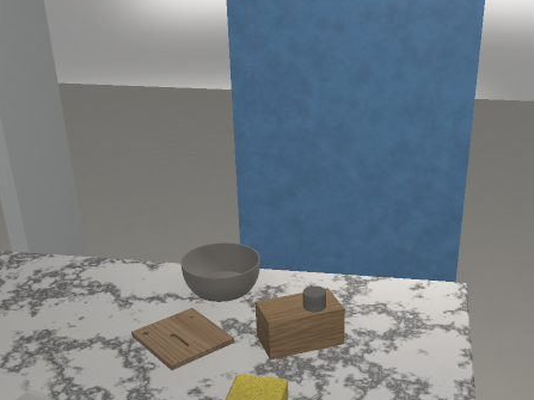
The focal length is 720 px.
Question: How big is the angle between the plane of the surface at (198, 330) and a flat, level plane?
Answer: 0 deg

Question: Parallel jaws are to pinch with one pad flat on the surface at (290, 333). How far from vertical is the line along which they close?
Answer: 90 deg

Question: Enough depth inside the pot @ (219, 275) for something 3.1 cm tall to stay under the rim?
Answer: yes

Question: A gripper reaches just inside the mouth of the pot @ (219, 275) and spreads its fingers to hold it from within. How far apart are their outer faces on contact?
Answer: 11.4 cm

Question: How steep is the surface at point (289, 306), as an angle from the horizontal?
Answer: 0 deg

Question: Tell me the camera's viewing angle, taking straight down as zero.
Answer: 68 deg

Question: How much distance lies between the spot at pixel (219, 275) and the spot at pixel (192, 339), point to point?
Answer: 18.8 cm

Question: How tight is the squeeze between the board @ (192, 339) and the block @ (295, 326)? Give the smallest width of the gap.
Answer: 3.3 cm

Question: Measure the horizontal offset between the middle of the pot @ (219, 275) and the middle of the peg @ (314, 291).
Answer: 20.4 cm

